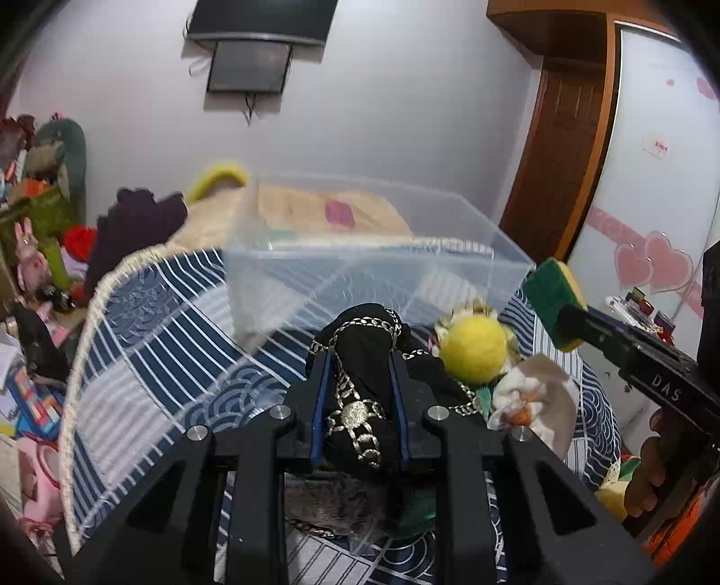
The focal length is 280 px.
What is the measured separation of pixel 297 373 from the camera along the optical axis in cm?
17.8

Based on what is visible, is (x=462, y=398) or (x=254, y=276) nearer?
(x=462, y=398)

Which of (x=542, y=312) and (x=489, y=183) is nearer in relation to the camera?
(x=542, y=312)

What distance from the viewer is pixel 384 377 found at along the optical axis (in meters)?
0.106

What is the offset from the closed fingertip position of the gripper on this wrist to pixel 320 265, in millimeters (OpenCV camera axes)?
(-24, -50, 37)

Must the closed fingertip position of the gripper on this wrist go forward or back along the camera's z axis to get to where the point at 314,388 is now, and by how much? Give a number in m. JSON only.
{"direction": "back", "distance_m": 0.038}

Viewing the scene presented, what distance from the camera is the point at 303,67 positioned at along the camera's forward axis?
106.0 cm

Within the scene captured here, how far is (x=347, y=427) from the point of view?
0.291ft

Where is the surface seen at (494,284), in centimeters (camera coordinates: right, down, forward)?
(11.4, -0.6, 21.8)

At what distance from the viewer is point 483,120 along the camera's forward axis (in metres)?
1.582

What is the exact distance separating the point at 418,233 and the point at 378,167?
139.3 cm

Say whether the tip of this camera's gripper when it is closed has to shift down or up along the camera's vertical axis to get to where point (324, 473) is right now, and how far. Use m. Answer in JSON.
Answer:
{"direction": "down", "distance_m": 0.051}

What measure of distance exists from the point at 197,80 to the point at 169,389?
1.500 meters

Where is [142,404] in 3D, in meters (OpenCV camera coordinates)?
(-0.142, 0.074, 0.128)

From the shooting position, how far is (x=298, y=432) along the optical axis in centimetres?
7.3

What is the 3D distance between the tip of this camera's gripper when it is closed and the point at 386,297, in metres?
0.080

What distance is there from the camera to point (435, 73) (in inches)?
50.49

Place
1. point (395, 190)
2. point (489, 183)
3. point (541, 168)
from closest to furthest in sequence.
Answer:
point (395, 190) → point (541, 168) → point (489, 183)

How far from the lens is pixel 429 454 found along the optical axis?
0.211ft

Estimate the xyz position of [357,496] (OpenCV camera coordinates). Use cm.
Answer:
(-0.1, 9.9, 10.7)

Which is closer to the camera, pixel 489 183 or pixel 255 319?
pixel 255 319

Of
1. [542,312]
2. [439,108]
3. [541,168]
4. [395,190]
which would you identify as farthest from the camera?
[541,168]

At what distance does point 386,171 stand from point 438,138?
1.441ft

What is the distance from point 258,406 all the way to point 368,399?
9.3 centimetres

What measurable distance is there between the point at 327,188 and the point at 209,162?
4.258 feet

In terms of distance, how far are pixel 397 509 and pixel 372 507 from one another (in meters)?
0.016

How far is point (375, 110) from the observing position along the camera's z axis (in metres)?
1.342
